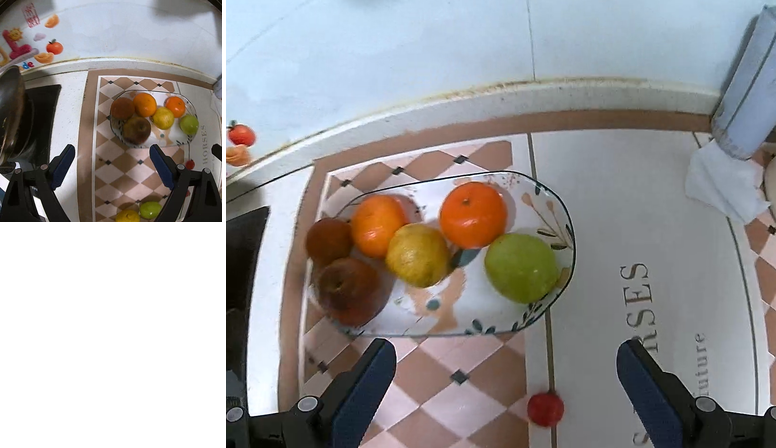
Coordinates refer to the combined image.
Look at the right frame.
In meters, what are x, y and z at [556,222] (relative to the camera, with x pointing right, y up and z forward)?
(0.051, 0.002, 0.270)

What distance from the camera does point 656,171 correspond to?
0.307 metres

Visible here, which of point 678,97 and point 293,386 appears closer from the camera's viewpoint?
point 293,386

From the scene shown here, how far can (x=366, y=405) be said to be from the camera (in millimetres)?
76

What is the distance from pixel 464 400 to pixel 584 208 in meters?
0.223

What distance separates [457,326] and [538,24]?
1.013ft

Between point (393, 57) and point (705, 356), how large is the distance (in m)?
0.451

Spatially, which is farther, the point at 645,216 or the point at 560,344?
the point at 645,216

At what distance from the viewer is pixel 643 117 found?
0.344 meters

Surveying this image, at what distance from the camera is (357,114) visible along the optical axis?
34.8 cm

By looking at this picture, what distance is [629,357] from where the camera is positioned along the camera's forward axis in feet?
0.300

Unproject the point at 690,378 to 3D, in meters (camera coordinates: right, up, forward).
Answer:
(0.180, -0.139, 0.206)

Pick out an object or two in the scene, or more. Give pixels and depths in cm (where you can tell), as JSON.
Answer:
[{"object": "dark brown fruit", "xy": [328, 240], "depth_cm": 25.7}, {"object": "spray can", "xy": [765, 79]}, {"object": "brown apple", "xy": [348, 291], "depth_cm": 22.6}, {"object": "patterned oval plate", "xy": [558, 204], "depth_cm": 27.1}, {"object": "crumpled tissue", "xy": [722, 180], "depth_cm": 27.9}]

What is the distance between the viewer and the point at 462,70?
312mm

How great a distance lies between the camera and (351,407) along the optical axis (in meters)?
0.066

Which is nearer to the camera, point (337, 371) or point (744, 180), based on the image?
point (337, 371)

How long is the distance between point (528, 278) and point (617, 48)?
0.278m

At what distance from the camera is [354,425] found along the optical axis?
0.214 ft
